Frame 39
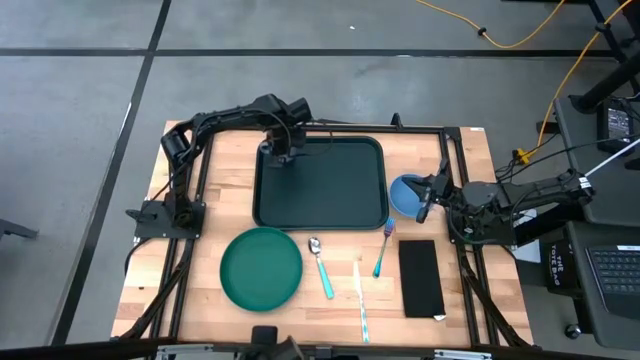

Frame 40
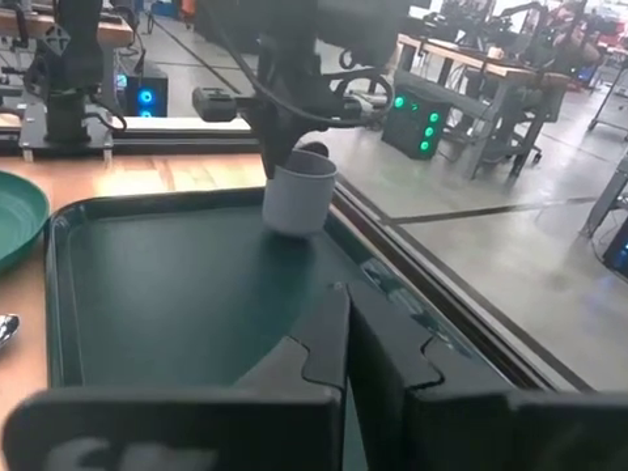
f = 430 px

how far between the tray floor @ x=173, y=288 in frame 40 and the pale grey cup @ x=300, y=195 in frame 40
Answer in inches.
About 7.3 inches apart.
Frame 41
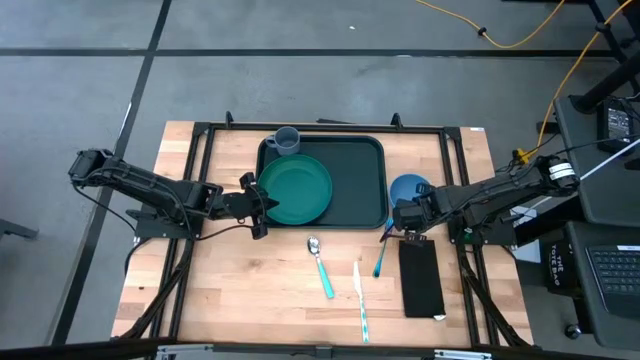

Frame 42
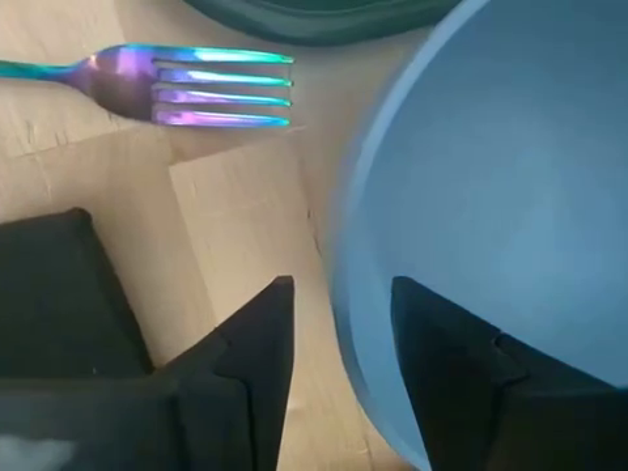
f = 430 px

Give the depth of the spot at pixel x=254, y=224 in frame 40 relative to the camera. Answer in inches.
Estimated at 22.2 inches.
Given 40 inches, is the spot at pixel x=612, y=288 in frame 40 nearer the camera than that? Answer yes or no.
no
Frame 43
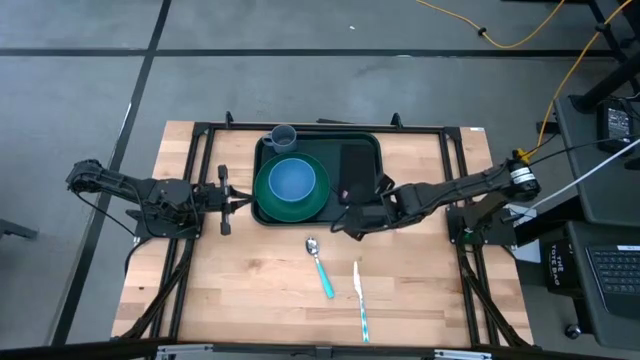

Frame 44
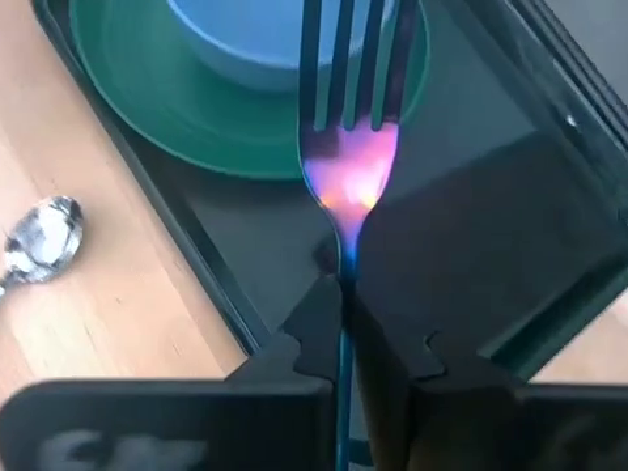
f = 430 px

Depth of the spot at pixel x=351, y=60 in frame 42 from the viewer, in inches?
Estimated at 5.7 inches.
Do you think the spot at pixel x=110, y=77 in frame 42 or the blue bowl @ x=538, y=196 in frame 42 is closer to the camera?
Closer: the spot at pixel x=110, y=77 in frame 42
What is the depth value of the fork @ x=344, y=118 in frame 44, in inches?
Approximately 4.1 inches.
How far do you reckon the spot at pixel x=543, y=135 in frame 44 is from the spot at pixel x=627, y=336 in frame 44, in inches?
Roughly 7.1 inches.
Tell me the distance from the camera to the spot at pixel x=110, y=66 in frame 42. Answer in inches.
The camera is 5.0 inches from the spot at pixel x=110, y=66 in frame 42.
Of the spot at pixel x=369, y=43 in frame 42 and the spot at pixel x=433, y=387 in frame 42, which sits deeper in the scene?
The spot at pixel x=369, y=43 in frame 42 is farther.
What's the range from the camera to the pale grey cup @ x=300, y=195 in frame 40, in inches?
Maybe 20.1 inches.
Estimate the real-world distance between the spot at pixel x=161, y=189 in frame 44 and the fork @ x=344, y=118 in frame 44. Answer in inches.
Straight line: 8.4 inches.
